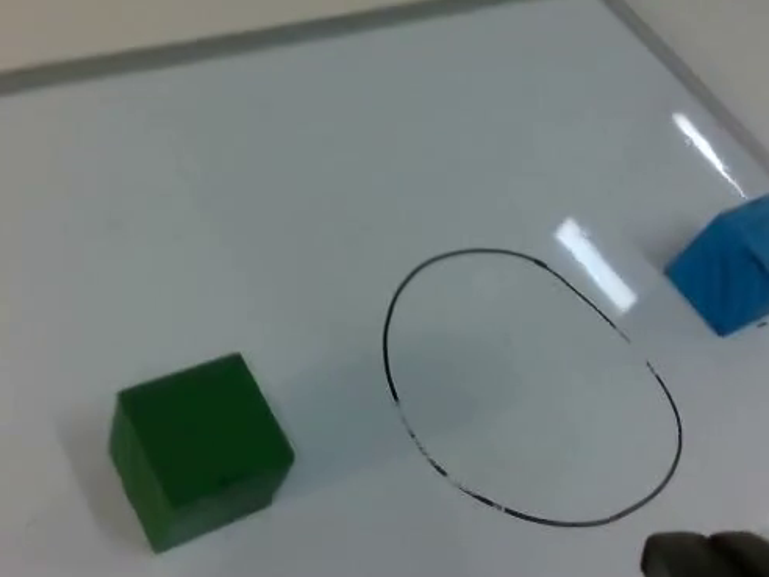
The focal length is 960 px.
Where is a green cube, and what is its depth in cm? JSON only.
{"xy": [200, 451], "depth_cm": 33.3}
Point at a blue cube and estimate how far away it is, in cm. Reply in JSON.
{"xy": [746, 265], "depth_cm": 48.5}
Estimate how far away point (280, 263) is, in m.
0.456
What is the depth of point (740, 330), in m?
0.517
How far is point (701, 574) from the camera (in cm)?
10.4
